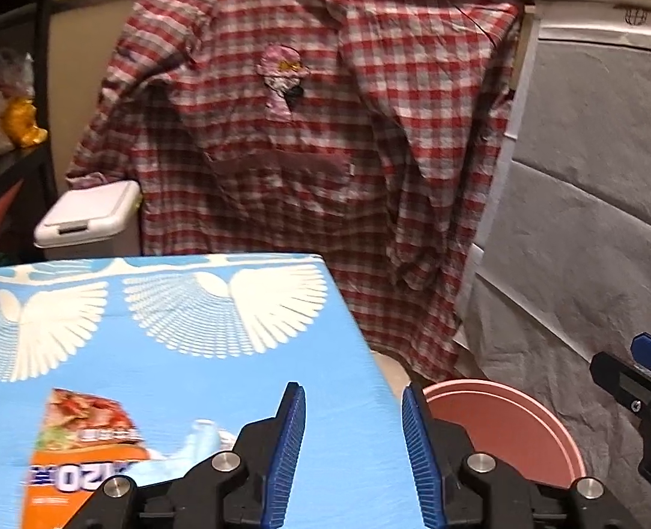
Operator: Estimate the distance from the camera to the blue table near (x=210, y=341). (Unit: cm)
Robot: roughly 38.6 cm
Operator: Please report the distance between the lens and the spot at pixel (x=56, y=340). (Unit: cm)
Robot: roughly 34.0 cm
Operator: Estimate the camera's range to the spot at pixel (x=526, y=444). (Unit: cm)
Robot: roughly 39.5 cm
Operator: Would you say the spot at pixel (x=91, y=310) lies more than 20 cm from where the camera is? Return a boolean.
Robot: true
Operator: Tell me the distance between the blue table near (x=210, y=341) and the spot at pixel (x=255, y=508). (Unit: cm)
Robot: roughly 34.4 cm
Operator: For the log: distance between the spot at pixel (x=642, y=465) and the spot at pixel (x=154, y=350)? (Unit: cm)
Robot: roughly 41.1 cm
